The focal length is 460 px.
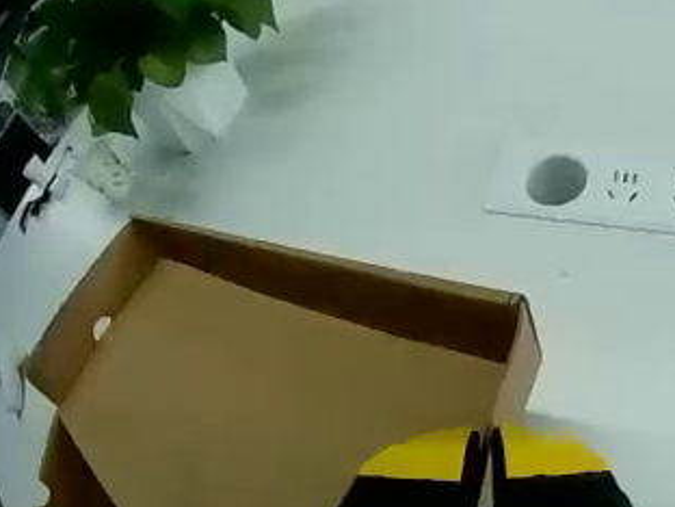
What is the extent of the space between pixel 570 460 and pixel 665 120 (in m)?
0.269

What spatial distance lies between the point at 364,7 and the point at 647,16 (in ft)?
1.295

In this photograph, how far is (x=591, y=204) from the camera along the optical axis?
24.2 centimetres

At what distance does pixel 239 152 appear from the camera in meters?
0.509

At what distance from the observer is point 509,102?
0.326 metres

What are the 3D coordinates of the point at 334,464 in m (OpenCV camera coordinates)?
(-0.006, 0.082, 0.167)

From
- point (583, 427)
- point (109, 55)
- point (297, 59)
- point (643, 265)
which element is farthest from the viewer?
point (297, 59)

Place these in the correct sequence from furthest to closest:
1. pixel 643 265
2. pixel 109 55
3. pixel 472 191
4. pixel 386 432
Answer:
1. pixel 109 55
2. pixel 472 191
3. pixel 643 265
4. pixel 386 432

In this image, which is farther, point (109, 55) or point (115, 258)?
point (109, 55)

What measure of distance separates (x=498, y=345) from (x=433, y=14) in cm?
45.0

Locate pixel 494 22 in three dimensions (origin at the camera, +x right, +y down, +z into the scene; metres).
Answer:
(0.147, -0.237, 0.402)

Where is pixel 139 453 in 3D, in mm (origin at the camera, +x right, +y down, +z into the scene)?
(-118, 108, 221)

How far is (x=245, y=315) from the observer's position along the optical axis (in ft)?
0.805

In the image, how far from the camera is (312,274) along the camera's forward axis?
198mm

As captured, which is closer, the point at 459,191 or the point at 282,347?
the point at 282,347

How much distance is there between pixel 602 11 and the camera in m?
0.331

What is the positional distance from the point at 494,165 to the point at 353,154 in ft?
0.439

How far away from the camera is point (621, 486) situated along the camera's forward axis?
0.525 feet

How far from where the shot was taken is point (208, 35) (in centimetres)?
44.6

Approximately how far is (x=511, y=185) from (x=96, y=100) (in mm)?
395

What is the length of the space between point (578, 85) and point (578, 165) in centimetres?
8.6

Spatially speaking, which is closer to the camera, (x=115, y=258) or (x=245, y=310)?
(x=245, y=310)

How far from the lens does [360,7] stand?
0.587m
